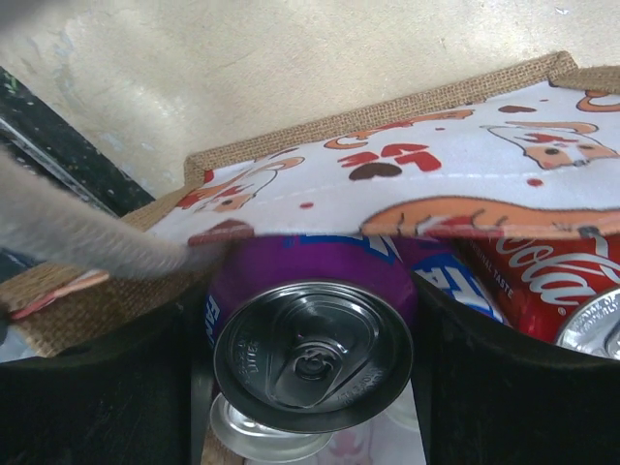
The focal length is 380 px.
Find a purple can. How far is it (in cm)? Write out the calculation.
Location: (308, 317)
Opposite edges: (207, 334), (409, 334)
Size in pixels = 409 − 207 = 202 px
Real size ≈ 5.4 cm
Distance from the camera = focal length × real size / size in pixels = 380 × 5.4 / 202 = 10.2 cm
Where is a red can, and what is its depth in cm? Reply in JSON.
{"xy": [539, 280], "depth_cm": 14.8}
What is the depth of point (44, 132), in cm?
23.3
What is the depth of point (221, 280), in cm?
10.4
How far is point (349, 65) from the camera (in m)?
0.205
